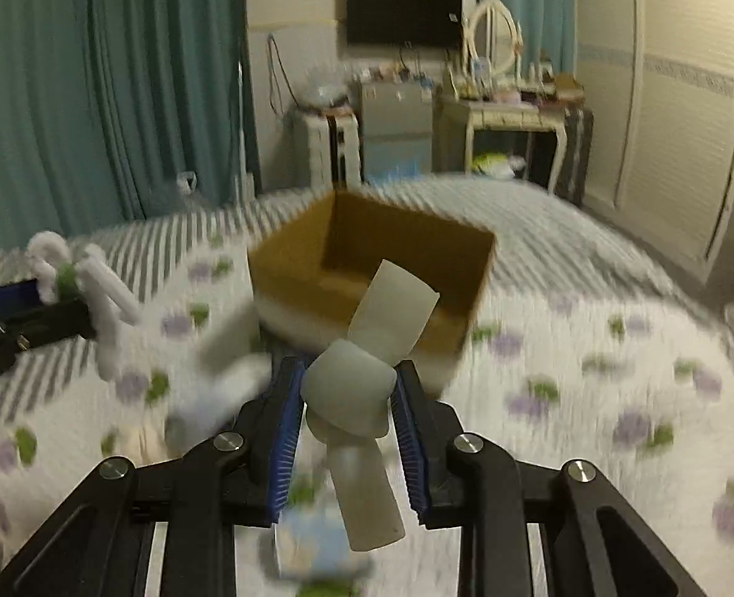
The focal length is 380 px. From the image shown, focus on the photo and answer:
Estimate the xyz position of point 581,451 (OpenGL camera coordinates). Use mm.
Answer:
(187, -135, -278)

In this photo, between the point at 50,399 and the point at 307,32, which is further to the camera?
the point at 307,32

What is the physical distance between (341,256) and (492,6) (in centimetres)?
228.1

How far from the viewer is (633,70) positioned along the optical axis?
1.642m

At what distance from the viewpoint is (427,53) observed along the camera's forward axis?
1921mm

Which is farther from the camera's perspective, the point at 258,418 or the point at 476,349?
the point at 476,349

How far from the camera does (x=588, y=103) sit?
2133 mm

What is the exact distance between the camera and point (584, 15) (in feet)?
5.933

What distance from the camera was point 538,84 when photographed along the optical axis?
1954 millimetres

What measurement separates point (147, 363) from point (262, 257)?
0.613ft

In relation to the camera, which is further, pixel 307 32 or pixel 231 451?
pixel 307 32

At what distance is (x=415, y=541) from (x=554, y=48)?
2901 millimetres

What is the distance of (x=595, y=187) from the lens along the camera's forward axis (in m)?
2.316

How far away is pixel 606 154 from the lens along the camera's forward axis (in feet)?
6.989

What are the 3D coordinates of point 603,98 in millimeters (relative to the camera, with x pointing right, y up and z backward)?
(1637, 1316, -1983)

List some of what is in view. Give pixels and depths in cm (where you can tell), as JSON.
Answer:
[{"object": "floral quilt", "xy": [597, 381], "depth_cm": 33.4}, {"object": "knotted pale translucent soft strip", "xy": [354, 394], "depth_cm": 11.1}, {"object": "box", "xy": [373, 251]}]

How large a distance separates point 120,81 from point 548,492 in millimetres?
2355

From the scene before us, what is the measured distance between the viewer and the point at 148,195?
6.325 feet
